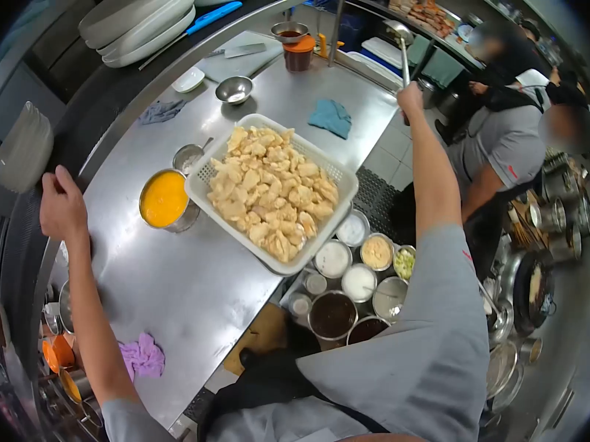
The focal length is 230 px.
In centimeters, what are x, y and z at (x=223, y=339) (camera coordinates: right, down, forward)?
(-23.5, 38.3, 64.1)

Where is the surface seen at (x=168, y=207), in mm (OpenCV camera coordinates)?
(-392, -44, 623)

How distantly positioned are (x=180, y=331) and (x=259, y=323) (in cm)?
87.5

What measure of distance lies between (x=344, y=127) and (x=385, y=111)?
0.257m

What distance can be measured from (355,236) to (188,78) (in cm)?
101.0

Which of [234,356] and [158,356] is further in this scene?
[234,356]

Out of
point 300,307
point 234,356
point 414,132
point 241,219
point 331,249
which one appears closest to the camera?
point 414,132

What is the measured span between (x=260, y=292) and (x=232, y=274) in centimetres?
10.8

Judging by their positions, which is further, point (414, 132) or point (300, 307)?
point (300, 307)

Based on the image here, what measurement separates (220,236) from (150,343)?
0.485 m

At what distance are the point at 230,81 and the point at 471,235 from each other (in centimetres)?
150.3

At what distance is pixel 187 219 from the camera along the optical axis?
674mm

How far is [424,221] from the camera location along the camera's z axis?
32.6 cm

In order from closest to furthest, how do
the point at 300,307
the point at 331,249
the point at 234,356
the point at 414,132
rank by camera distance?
1. the point at 414,132
2. the point at 300,307
3. the point at 331,249
4. the point at 234,356

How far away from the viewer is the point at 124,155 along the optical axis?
0.693 m

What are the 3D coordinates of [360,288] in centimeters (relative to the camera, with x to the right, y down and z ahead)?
(20.9, 21.6, 68.8)

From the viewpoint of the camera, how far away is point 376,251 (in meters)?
0.740

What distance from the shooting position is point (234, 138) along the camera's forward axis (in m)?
0.658

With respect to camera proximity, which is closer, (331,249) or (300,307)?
(300,307)

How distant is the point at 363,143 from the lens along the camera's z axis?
2.709ft

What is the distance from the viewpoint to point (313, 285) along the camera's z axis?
23.92 inches

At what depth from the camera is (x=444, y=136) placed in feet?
5.960

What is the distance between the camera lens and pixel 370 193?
5.531ft
